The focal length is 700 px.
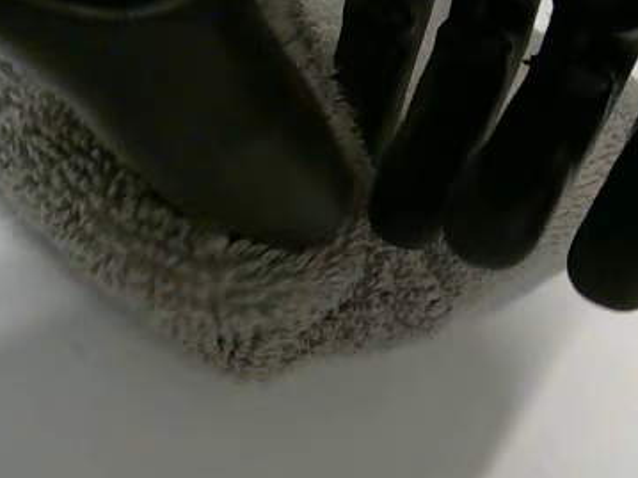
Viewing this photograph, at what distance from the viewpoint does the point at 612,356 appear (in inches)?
7.59

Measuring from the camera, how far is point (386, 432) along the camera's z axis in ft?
0.46

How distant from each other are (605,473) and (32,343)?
12.9 centimetres

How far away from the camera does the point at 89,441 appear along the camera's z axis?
116 millimetres

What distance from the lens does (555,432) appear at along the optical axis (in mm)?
162

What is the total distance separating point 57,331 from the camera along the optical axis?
12.6 cm

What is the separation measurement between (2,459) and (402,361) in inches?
3.18

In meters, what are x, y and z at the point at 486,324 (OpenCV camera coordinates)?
(0.043, 0.022, 0.175)

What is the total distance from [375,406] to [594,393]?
0.234 ft

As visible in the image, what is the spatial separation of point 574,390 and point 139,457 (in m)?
0.11

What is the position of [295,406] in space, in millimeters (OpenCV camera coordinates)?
(-4, 32, 135)

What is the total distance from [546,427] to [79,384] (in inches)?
4.14

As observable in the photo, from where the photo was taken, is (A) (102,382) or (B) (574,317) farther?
(B) (574,317)

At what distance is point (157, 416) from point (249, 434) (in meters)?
0.02

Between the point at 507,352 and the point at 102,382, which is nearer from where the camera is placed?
the point at 102,382

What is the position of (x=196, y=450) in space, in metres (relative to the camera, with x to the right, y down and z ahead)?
(-0.021, 0.037, 0.122)

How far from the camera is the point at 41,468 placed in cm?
11.2

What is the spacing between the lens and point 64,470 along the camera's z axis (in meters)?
0.11

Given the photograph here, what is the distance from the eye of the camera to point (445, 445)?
0.474ft

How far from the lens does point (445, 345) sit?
0.538 ft

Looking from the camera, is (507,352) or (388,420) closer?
(388,420)
